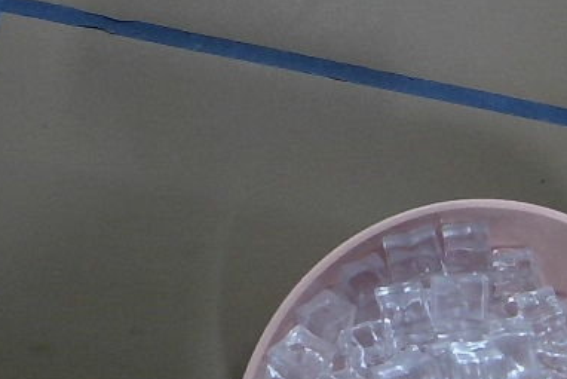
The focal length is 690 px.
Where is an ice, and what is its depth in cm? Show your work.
Location: (414, 253)
Edges: (386, 261), (439, 248)
Size in pixels = √((439 − 386)² + (261 − 248)²) = 55 px
True size ≈ 2.5 cm
Distance = focal length × true size / size in pixels = 690 × 2.5 / 55 = 31.4 cm
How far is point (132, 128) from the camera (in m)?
0.368
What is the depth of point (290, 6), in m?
0.382
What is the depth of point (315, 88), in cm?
37.7
